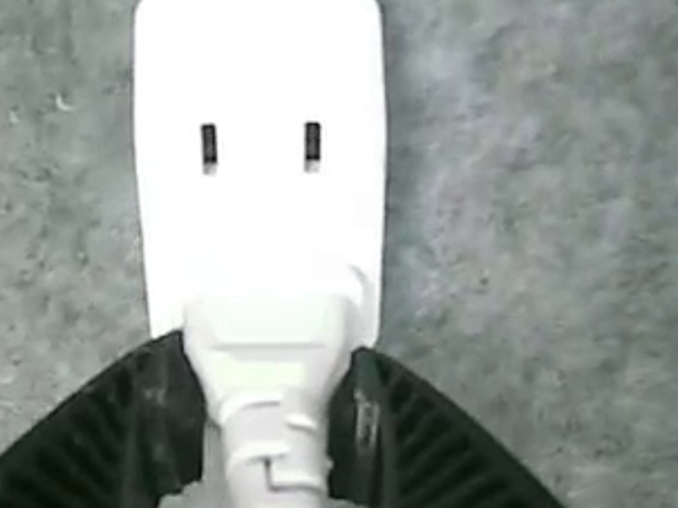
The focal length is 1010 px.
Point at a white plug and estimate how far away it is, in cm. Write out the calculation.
Pixel: (258, 36)
Edge pixels: (142, 218), (383, 218)
Apparent size = 383 - 142 = 241 px
Actual size: about 2.9 cm
Depth = focal length * actual size / apparent size = 1010 * 2.9 / 241 = 12.2 cm
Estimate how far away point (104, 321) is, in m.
0.148
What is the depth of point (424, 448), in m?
0.109
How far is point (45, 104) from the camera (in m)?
0.133
